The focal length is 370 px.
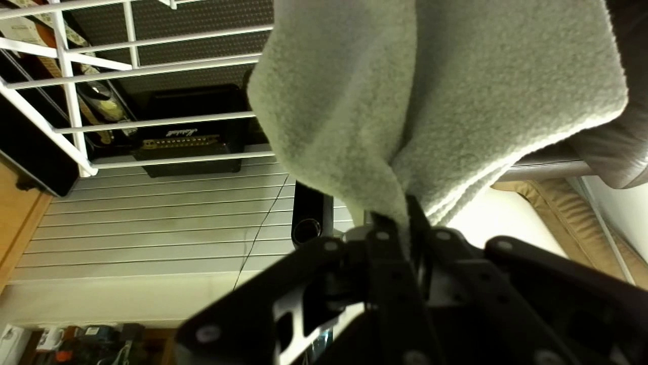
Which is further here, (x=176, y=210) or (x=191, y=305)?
(x=176, y=210)

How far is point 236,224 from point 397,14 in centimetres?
161.7

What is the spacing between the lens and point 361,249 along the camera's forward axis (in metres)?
0.13

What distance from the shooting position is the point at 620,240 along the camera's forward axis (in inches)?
52.60

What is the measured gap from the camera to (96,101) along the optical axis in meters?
1.87

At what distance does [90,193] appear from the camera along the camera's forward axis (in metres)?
1.95

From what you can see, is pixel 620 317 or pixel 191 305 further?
pixel 191 305

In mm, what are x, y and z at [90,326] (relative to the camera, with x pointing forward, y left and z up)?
(1639, 1040, -630)

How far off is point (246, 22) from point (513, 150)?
1630 mm

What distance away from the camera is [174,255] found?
1.66m

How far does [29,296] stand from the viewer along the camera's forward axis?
1713 mm

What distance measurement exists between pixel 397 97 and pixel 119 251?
6.223ft

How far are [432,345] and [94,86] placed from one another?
2.12 metres

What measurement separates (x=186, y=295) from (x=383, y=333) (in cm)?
169.8

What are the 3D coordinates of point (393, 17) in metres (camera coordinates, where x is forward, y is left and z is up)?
(0.151, -0.027, 0.067)

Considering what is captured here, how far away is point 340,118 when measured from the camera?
0.15 m

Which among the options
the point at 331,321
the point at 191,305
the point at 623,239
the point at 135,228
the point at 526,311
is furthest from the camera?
the point at 135,228

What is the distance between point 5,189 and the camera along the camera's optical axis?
5.827 ft

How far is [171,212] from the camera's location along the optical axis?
70.34 inches

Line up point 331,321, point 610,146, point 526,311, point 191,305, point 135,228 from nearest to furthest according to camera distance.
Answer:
point 526,311, point 331,321, point 610,146, point 191,305, point 135,228

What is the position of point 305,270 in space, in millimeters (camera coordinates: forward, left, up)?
(108, 6, -25)

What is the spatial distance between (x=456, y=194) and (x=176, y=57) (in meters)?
1.84

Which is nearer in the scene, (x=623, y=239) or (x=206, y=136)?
(x=623, y=239)
